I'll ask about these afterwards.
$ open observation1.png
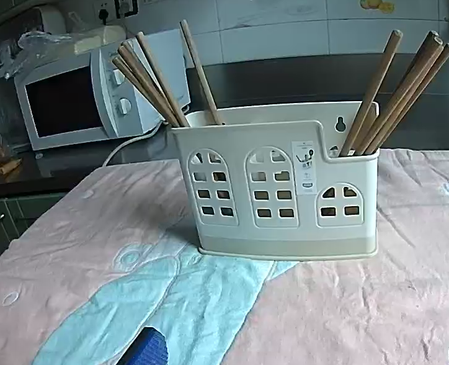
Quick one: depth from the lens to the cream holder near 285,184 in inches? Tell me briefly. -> I'd say 13.7 in.
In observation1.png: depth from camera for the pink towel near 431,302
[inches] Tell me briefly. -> I'd estimate 11.0 in.
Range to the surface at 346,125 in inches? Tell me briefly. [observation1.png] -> Its depth is about 14.4 in.
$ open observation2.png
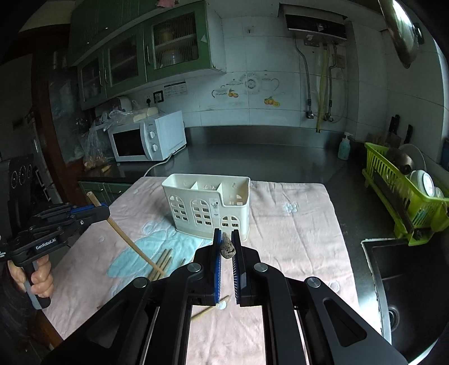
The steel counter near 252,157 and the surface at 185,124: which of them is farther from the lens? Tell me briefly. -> That's the surface at 185,124.
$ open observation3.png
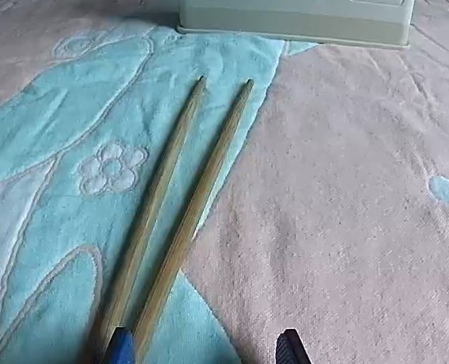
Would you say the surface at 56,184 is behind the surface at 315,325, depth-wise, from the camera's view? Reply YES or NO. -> YES
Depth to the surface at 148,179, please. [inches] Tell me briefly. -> That's 7.8 in.
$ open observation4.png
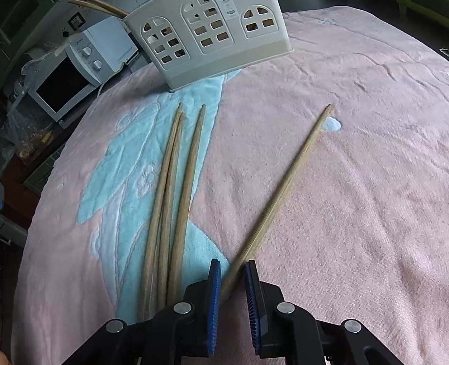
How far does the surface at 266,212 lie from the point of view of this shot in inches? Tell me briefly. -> The depth is 5.5 in.
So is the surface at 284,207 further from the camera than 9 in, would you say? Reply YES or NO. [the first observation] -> YES
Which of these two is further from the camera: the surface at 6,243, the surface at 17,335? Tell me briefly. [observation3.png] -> I'd go with the surface at 6,243.
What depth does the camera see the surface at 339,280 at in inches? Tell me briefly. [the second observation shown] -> It's about 10.6 in away.
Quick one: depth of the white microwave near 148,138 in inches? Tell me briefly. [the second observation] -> Looks like 33.8 in.
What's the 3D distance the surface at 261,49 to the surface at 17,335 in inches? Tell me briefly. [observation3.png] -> About 9.7 in.
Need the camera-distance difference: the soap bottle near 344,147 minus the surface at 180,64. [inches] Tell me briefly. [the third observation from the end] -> By about 5.2 in.
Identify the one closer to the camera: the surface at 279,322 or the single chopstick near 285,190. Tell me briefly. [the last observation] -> That's the surface at 279,322.
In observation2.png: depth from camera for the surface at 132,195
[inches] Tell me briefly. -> Estimated at 24.8 in.
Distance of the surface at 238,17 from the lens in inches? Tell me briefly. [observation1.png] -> About 43.6 in.
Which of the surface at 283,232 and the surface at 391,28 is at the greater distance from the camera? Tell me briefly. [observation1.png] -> The surface at 391,28, it's more distant.
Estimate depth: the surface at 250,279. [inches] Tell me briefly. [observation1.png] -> Depth: 14.3 in.
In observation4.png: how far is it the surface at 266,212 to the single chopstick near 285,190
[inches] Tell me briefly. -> Somewhere around 0.8 in.
